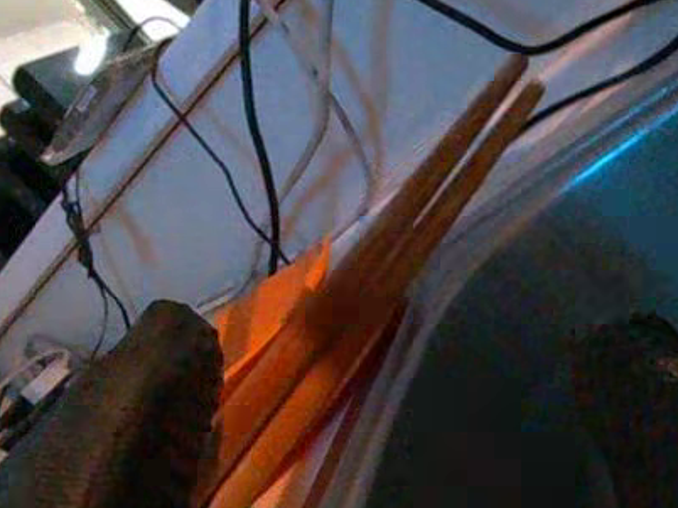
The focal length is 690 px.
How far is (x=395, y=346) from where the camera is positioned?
15.39 inches

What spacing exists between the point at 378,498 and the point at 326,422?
0.07 meters

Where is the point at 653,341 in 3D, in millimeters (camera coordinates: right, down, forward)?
(40, 11, 84)

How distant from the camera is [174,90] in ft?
1.76

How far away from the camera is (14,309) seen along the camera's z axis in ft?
2.54

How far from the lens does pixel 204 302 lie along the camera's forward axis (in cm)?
63.6

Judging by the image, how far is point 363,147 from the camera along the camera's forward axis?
50.0cm

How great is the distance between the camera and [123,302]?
0.70 metres

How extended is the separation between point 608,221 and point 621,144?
0.04 metres

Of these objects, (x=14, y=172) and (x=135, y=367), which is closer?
(x=135, y=367)

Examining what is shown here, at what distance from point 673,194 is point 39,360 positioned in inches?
27.74

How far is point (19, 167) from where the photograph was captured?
73.9 centimetres

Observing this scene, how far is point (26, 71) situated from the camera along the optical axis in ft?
2.13

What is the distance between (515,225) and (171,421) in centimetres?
34.3

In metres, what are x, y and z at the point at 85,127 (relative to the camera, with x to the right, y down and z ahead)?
(-0.201, -0.100, 0.548)

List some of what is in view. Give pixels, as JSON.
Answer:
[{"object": "chopsticks", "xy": [393, 257]}]

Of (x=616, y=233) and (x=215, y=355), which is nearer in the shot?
(x=215, y=355)

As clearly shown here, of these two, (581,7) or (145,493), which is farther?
(581,7)
